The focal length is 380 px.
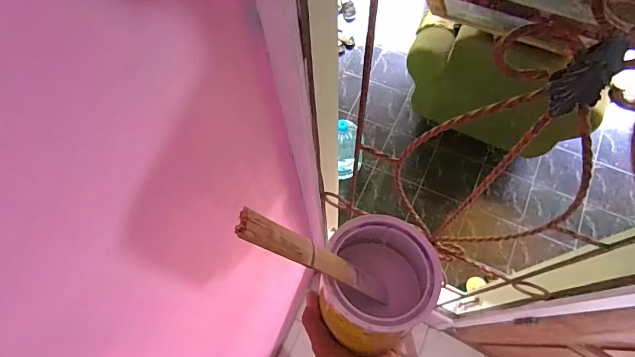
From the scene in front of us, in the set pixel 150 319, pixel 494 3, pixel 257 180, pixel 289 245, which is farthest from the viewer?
pixel 257 180

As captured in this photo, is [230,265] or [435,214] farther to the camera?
[435,214]

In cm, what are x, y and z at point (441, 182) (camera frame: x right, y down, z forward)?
(73.3, 2.4, 226.4)

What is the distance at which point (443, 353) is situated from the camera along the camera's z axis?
1.979 metres

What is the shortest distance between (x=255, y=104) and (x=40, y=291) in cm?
34.5

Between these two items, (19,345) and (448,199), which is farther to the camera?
(448,199)

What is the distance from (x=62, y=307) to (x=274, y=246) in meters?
0.281

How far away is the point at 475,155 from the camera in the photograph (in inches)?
83.67

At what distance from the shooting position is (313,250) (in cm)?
30.8

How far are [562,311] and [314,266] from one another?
92.2cm

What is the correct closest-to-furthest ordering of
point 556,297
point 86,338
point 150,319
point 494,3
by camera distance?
point 494,3
point 86,338
point 150,319
point 556,297

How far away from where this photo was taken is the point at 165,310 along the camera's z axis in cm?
61.5

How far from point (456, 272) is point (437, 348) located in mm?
409

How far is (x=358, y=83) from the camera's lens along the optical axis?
8.867 feet

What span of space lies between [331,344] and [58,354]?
0.994 ft

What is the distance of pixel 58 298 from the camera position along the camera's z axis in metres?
0.391

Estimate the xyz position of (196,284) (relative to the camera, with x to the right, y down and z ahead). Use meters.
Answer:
(-0.213, 0.187, 0.675)

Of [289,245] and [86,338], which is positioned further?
[86,338]

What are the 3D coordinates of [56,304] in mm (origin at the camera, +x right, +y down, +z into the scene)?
(-268, 130, 392)

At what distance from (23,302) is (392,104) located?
95.31 inches

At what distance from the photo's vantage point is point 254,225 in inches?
10.29

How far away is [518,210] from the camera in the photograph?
2.226 m

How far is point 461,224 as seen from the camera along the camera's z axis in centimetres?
225.0
